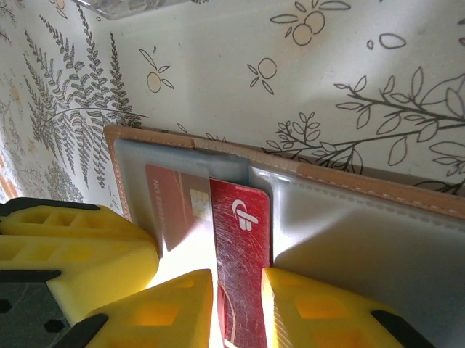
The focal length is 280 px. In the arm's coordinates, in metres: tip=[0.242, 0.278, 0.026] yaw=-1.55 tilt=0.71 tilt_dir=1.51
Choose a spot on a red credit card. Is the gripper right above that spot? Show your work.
Red credit card: at (241, 206)
Where the gripper would land: (248, 272)
Offset right in the image ~ -0.002 m
Offset up in the image ~ 0.025 m
Image right, in the arm's axes = (cos(yaw), sin(yaw)) = (cos(-1.55), sin(-1.55)) = (0.021, -1.000)
Image up, in the arm's axes = (-sin(yaw), cos(yaw)) = (1.000, 0.021)
Move = offset right * image right + offset up * image up = -0.002 * (0.021, -1.000) + 0.025 * (1.000, 0.021) = (0.025, 0.003) m
New position = tip + move = (0.242, 0.278) + (0.025, 0.003) = (0.267, 0.281) m
Distance to move = sqrt(0.025**2 + 0.003**2) = 0.025 m
Lined up (within 0.02 m)? 0.025 >= 0.02, so no
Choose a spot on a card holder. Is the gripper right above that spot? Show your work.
Card holder: at (385, 241)
Where the gripper would land: (248, 272)
Offset right in the image ~ 0.039 m
Offset up in the image ~ 0.027 m
Image right, in the arm's axes = (cos(yaw), sin(yaw)) = (cos(-1.55), sin(-1.55)) = (0.021, -1.000)
Image up, in the arm's axes = (-sin(yaw), cos(yaw)) = (1.000, 0.021)
Move = offset right * image right + offset up * image up = 0.039 * (0.021, -1.000) + 0.027 * (1.000, 0.021) = (0.028, -0.038) m
New position = tip + move = (0.242, 0.278) + (0.028, -0.038) = (0.270, 0.240) m
Distance to move = sqrt(0.028**2 + (-0.038)**2) = 0.047 m
Lined up (within 0.02 m)? 0.047 >= 0.02, so no
